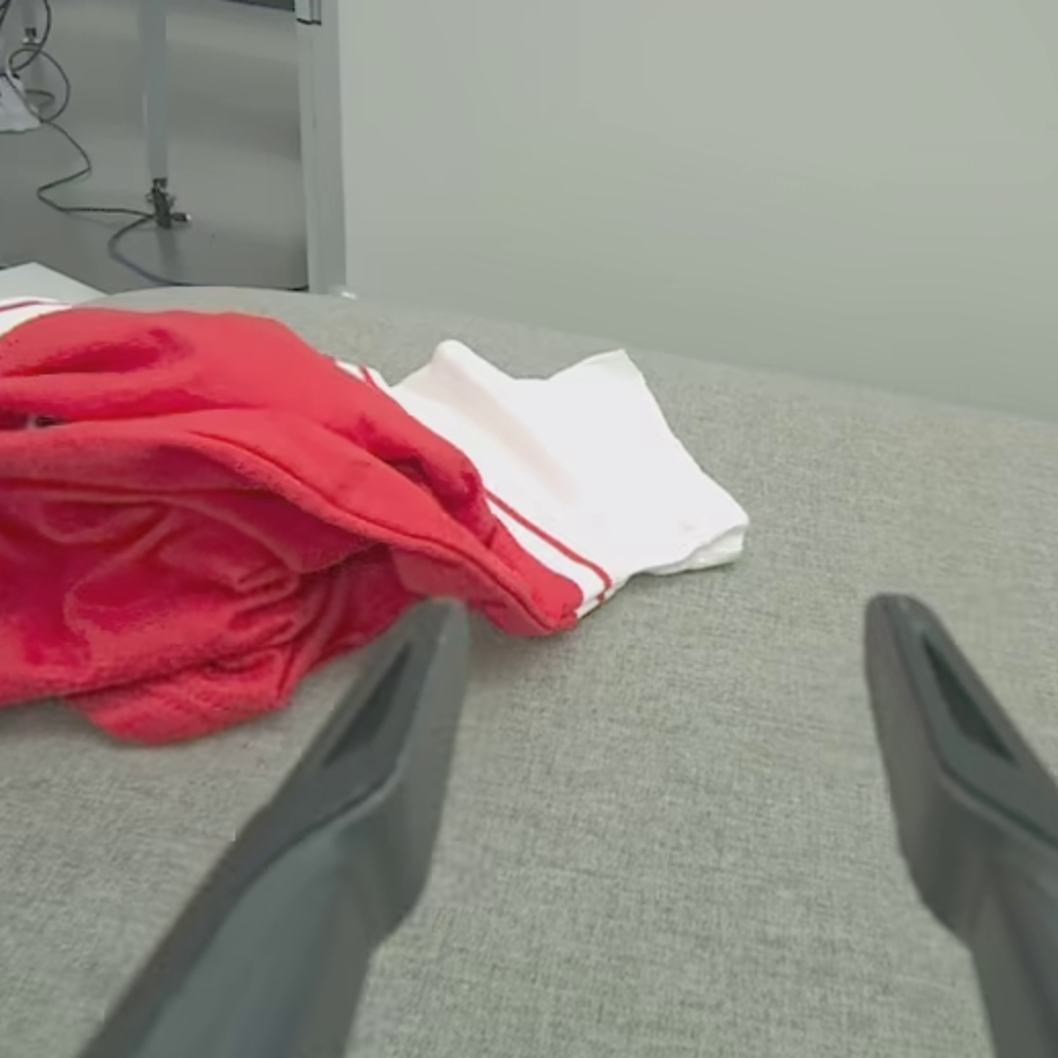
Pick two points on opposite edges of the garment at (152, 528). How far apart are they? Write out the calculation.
Physical span ~ 9.9 cm
Edge pixels: (90, 308), (210, 729)
Span in pixels = sqrt((210 - 90)**2 + (729 - 308)**2) = 438 px
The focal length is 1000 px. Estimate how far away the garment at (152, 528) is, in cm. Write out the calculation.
Depth = focal length * physical span / span in pixels = 1000 * 9.9 / 438 = 22.6 cm
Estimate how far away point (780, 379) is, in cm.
42.4
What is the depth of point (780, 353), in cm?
64.4
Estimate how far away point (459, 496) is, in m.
0.253
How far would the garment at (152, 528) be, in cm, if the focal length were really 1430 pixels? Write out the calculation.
Depth = focal length * physical span / span in pixels = 1430 * 9.9 / 438 = 32.3 cm
